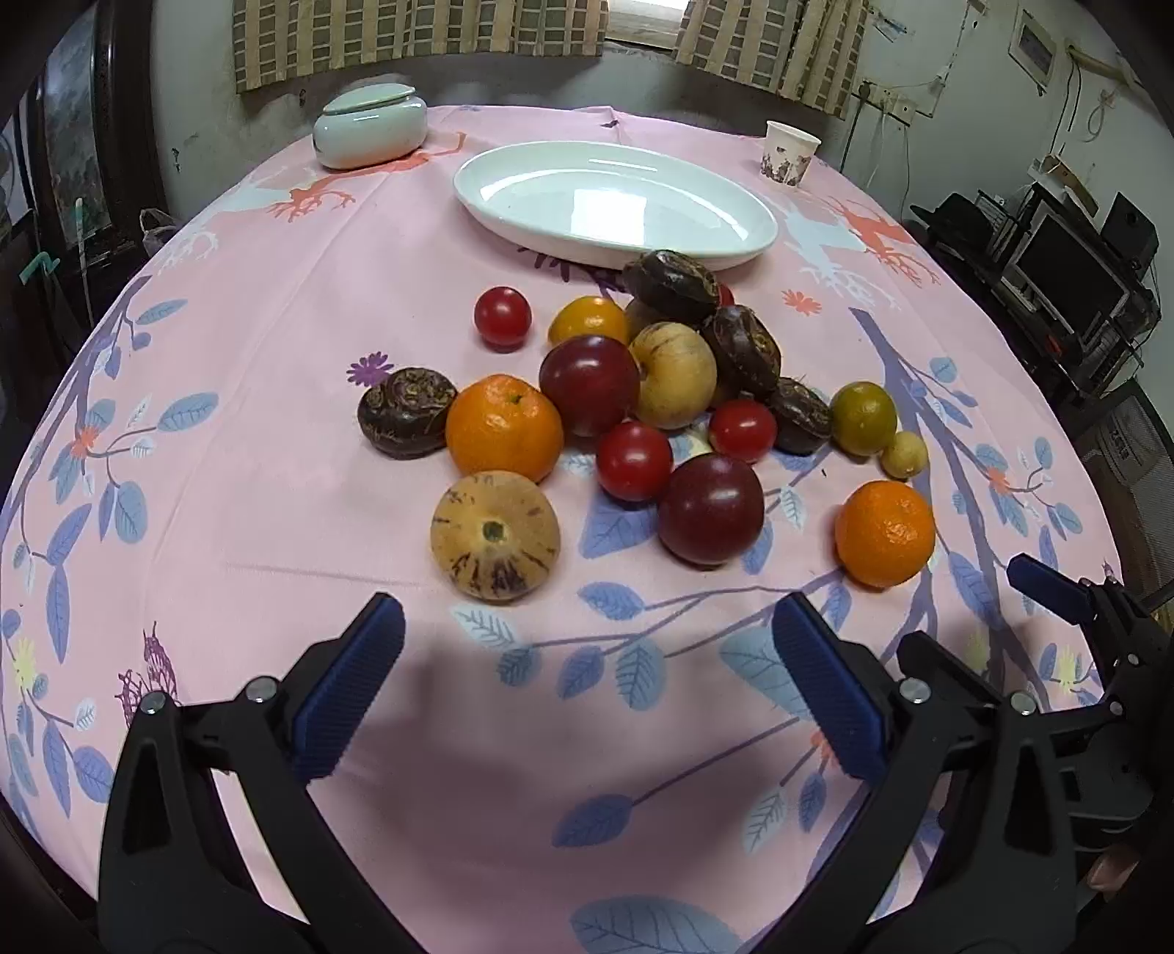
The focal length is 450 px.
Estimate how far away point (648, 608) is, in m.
0.153
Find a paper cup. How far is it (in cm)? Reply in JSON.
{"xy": [789, 150], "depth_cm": 40.8}
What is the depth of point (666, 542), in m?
0.160
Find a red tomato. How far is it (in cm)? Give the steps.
Location: (633, 455)
Edges: (634, 421), (634, 502)
Size in the image = 502 − 421 = 81 px
Physical size ≈ 3.0 cm
Depth = focal length × physical size ÷ size in the image = 450 × 3.0 ÷ 81 = 16.7 cm
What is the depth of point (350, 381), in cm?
19.8
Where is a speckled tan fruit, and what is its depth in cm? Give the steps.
Location: (495, 528)
Edges: (463, 478), (526, 592)
Size in the image = √((526 − 463)² + (592 − 478)²) = 130 px
Physical size ≈ 4.1 cm
Depth = focal length × physical size ÷ size in the image = 450 × 4.1 ÷ 130 = 14.2 cm
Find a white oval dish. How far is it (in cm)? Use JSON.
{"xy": [593, 203], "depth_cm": 33.0}
